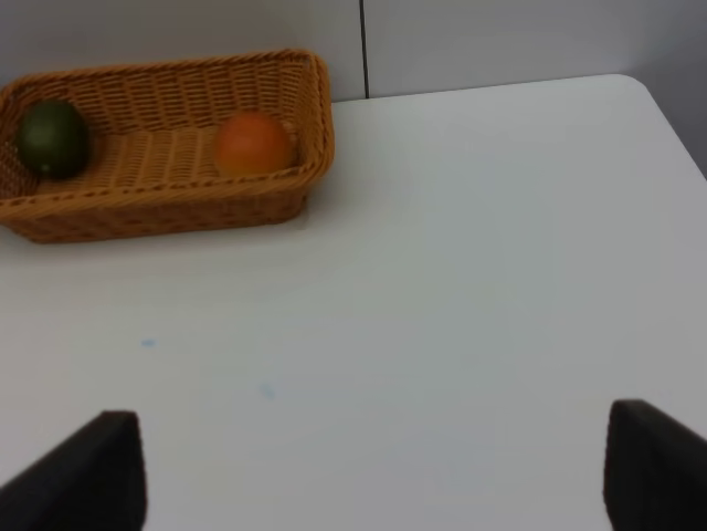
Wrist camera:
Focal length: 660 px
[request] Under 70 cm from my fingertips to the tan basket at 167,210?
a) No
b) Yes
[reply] b
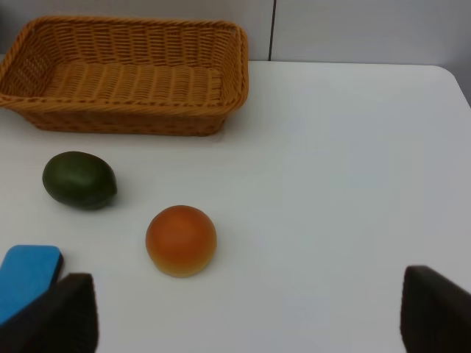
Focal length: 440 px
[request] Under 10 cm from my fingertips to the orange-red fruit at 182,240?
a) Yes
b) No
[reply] b
